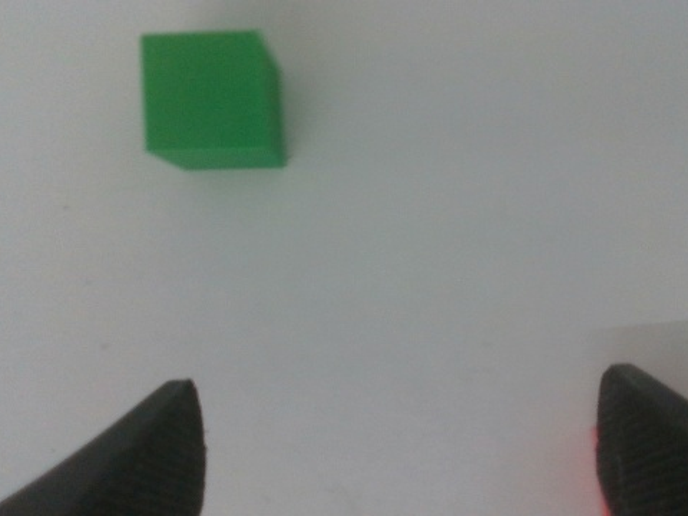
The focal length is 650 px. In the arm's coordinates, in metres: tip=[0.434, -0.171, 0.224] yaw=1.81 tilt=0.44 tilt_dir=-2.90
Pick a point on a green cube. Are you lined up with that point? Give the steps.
Green cube: at (211, 80)
Spot straight below the gripper: (402, 343)
Gap right in the image ≈ -0.072 m
Gap up in the image ≈ 0.112 m
Image right, in the arm's axes = (cos(yaw), sin(yaw)) = (cos(1.81), sin(1.81)) = (-0.237, 0.972)
Image up, in the arm's axes = (-sin(yaw), cos(yaw)) = (-0.972, -0.237)
Move = gap right * image right + gap up * image up = -0.072 * (-0.237, 0.972) + 0.112 * (-0.972, -0.237) = (-0.092, -0.097) m
Target = tip + move = (0.434, -0.171) + (-0.092, -0.097) = (0.342, -0.268) m
Length of the move = sqrt((-0.092)^2 + (-0.097)^2) = 0.134 m
Lined up (within 0.02 m)? 0.134 >= 0.02, so no
